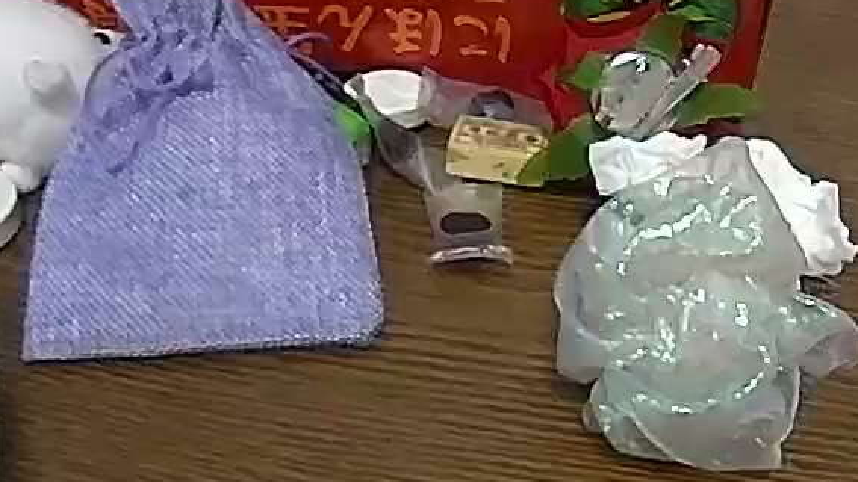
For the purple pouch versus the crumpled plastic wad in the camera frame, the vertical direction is up.
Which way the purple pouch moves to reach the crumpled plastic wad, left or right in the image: right.
